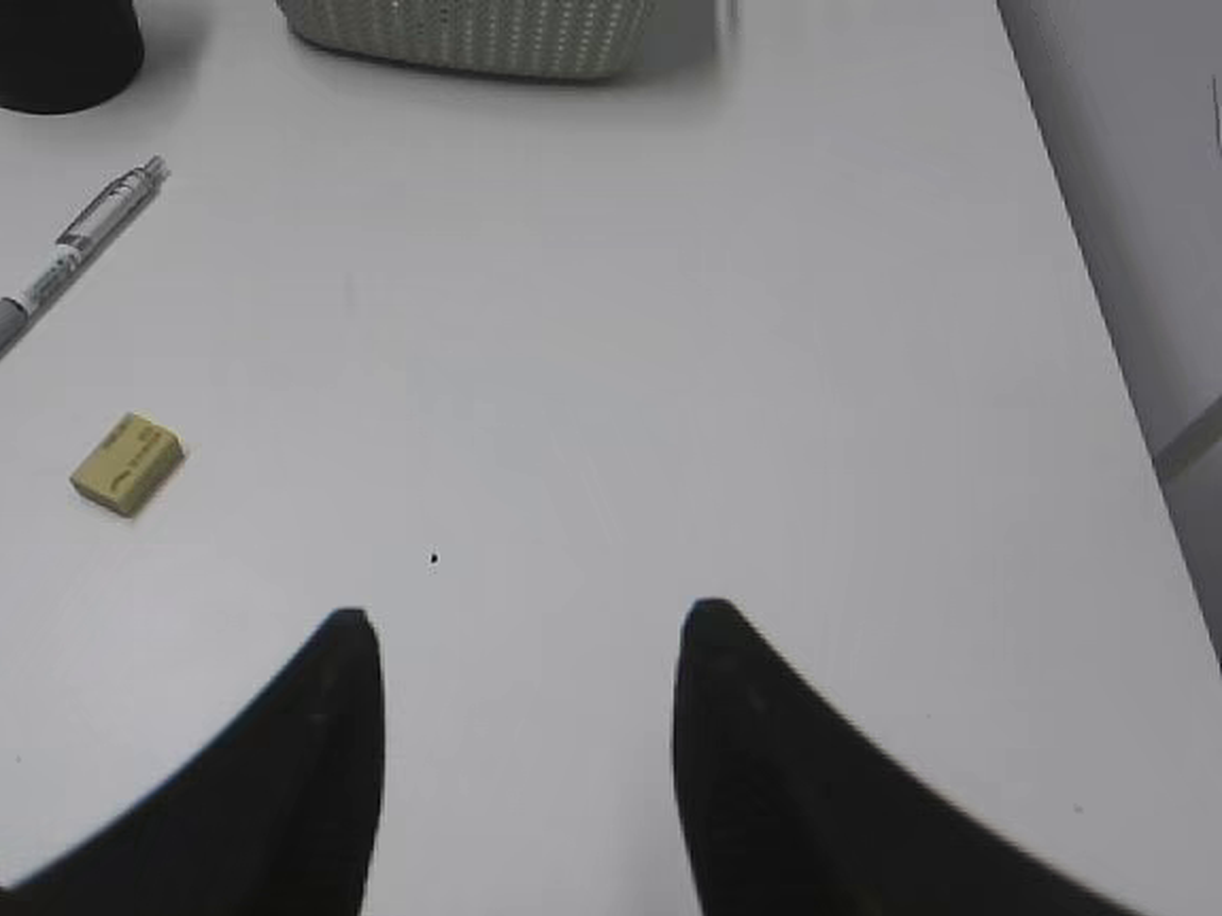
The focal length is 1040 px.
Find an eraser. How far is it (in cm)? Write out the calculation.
Position in the image: (128, 466)
Edges: (97, 502), (162, 426)
Span in pixels = sqrt((162 - 97)^2 + (502 - 426)^2) = 100 px
Actual span: about 3.3 cm
Distance = focal length * actual span / span in pixels = 1040 * 3.3 / 100 = 34.3 cm
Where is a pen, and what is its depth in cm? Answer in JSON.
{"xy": [43, 287], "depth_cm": 39.0}
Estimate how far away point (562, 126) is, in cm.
47.4
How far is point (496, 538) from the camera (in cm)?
36.2
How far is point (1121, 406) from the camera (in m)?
0.419
